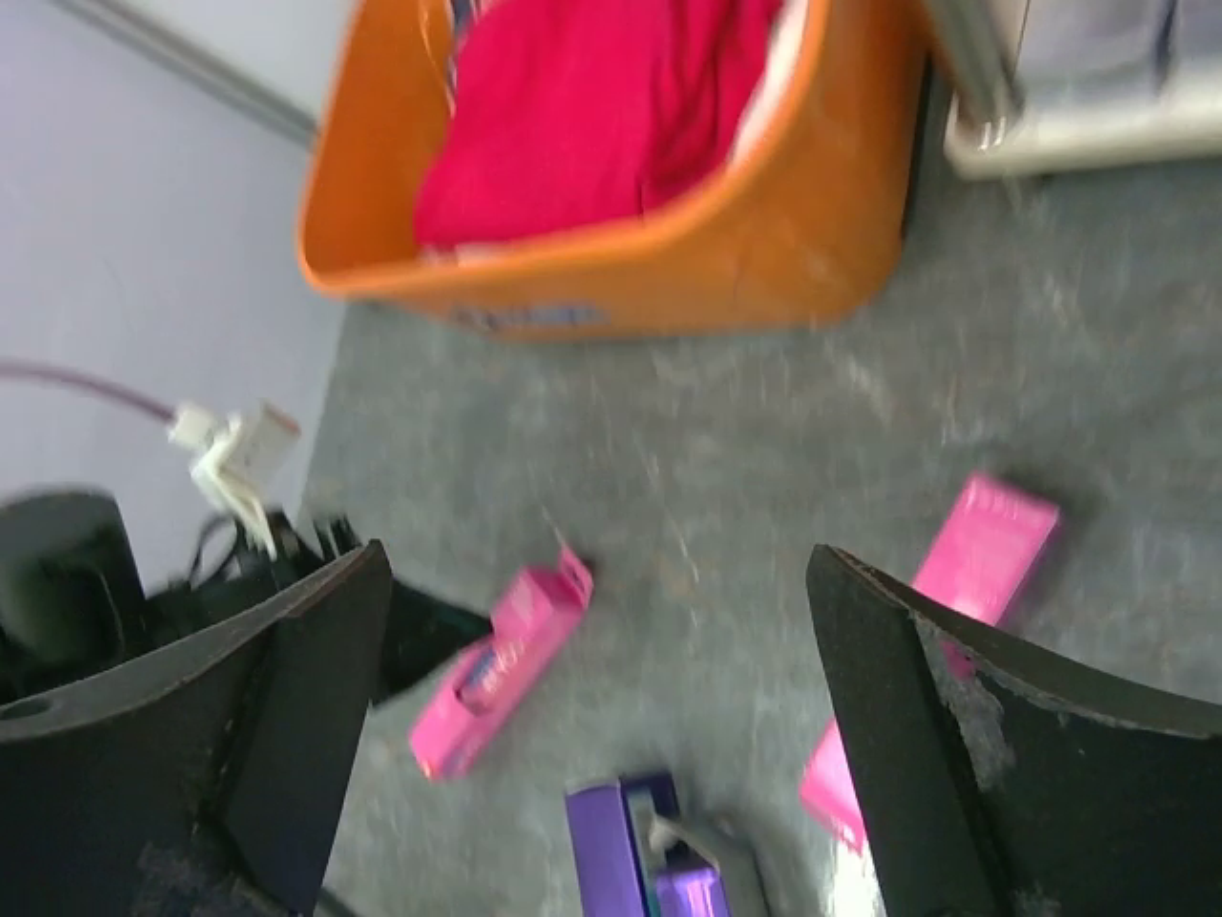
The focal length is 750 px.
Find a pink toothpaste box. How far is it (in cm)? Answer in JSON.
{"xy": [537, 616], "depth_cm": 47.8}
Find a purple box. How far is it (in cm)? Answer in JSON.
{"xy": [613, 812], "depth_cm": 39.2}
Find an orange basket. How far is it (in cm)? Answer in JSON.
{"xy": [787, 239], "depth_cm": 32.9}
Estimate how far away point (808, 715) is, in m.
0.388
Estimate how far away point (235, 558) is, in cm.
39.9
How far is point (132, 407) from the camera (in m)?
0.712
